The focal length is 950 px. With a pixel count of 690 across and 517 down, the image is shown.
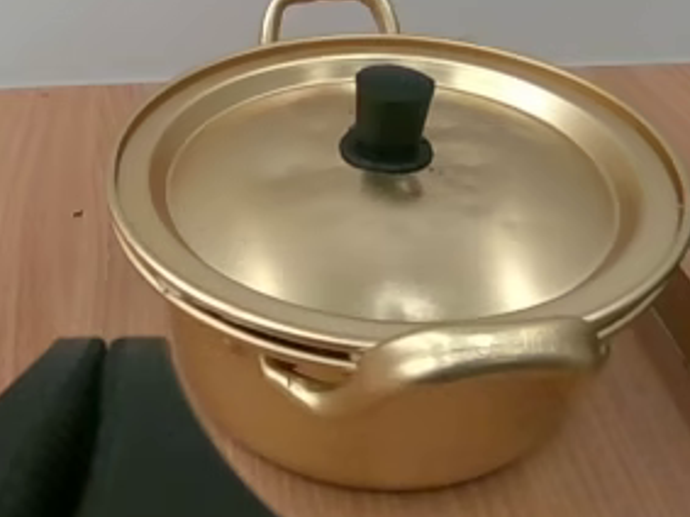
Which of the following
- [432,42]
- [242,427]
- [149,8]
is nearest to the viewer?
[242,427]

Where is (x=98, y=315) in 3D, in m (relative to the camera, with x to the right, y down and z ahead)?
(-0.090, 0.021, 0.341)

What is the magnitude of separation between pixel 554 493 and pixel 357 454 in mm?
65

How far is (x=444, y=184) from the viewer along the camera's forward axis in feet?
0.923

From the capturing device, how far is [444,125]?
31.0 centimetres

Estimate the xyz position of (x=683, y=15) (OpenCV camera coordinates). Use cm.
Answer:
(17.6, -12.8, 51.2)

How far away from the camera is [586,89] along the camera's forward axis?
330 millimetres

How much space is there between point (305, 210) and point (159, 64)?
246mm

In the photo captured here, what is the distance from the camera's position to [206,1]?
464mm

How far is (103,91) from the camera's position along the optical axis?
47.7 cm

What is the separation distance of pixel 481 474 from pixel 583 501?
31mm

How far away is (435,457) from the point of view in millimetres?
270

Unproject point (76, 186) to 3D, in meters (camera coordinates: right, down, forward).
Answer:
(-0.118, -0.031, 0.406)

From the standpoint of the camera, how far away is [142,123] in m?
0.306

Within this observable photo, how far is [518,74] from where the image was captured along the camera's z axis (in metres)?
0.343

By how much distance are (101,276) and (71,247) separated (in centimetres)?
2.3

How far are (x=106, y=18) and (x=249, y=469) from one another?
268mm

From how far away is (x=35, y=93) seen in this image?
18.66 inches

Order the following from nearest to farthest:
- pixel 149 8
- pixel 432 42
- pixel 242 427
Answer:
pixel 242 427
pixel 432 42
pixel 149 8

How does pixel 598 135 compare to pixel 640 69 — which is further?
pixel 640 69

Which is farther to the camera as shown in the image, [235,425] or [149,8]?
[149,8]

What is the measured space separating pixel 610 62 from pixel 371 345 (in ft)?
1.150
